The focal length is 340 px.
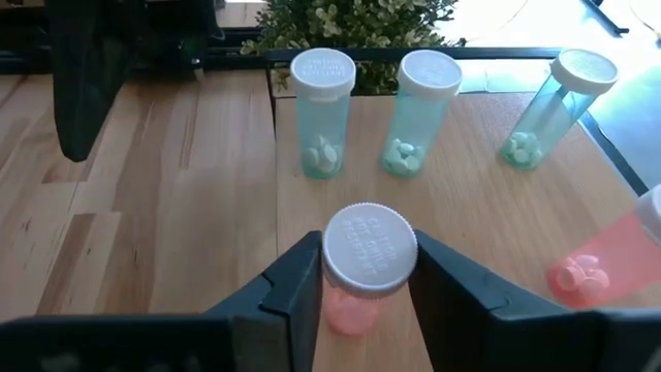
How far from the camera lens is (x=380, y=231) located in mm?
95

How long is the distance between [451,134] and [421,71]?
0.073 m

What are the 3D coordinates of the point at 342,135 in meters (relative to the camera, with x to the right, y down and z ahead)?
(0.003, -0.025, 0.164)

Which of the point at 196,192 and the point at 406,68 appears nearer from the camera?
the point at 406,68

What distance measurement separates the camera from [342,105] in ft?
0.464

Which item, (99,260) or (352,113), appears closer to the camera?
(352,113)

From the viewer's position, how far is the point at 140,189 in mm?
341

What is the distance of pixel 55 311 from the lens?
0.270 metres

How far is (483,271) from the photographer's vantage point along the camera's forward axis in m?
0.076

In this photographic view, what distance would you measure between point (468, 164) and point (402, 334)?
0.331ft

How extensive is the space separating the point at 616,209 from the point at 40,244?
1.438ft

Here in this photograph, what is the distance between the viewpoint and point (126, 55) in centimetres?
16.8

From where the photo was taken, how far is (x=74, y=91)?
0.138m

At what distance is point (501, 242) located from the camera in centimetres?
16.1

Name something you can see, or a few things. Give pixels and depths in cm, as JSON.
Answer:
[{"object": "white cap", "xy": [369, 248], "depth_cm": 9.2}]

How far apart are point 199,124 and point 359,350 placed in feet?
1.141

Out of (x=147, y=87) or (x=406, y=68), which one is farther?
(x=147, y=87)

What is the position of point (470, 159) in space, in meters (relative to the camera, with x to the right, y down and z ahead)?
(0.076, -0.016, 0.190)
